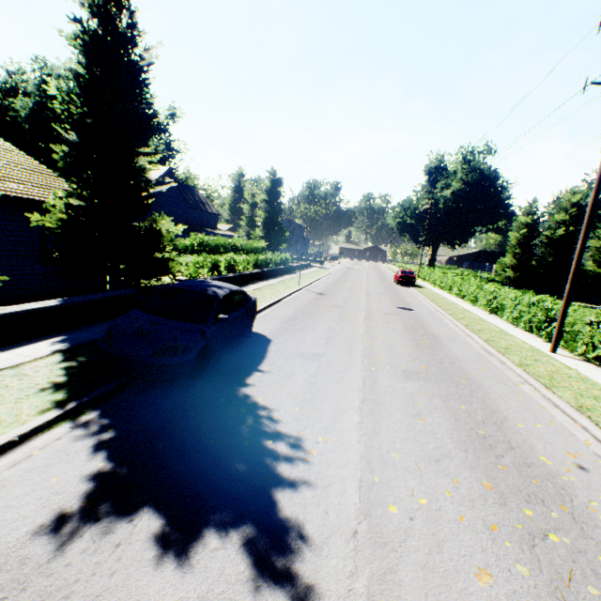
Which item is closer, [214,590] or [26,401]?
[214,590]

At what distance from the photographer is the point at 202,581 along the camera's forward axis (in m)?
2.58

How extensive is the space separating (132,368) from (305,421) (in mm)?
3235

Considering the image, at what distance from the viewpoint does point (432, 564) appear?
2.94m

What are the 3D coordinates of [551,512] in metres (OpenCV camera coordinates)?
(3.14, 2.65, 3.76)

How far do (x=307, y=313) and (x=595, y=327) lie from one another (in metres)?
10.3

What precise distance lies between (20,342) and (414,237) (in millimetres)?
62098

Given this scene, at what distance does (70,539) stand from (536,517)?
5.10m

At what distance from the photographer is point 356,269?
50.6 metres

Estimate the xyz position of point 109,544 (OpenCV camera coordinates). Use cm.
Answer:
(-178, 227, 280)

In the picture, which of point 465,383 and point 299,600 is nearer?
point 299,600

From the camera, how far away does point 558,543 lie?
3342mm

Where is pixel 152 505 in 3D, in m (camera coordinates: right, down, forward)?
(-1.60, 2.21, 3.24)

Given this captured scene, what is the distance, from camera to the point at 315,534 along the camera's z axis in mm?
3115

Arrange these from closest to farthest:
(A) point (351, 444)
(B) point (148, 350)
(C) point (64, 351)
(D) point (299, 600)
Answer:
(D) point (299, 600), (A) point (351, 444), (B) point (148, 350), (C) point (64, 351)

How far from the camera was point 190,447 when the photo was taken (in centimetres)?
419

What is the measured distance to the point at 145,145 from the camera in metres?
47.8

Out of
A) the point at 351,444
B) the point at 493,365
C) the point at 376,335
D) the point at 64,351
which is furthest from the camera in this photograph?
the point at 376,335

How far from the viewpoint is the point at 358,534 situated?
317 centimetres

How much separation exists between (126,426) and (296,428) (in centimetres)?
257

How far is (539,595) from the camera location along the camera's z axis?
2771mm

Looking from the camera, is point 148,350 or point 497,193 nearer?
point 148,350

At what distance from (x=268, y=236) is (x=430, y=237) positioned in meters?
31.0
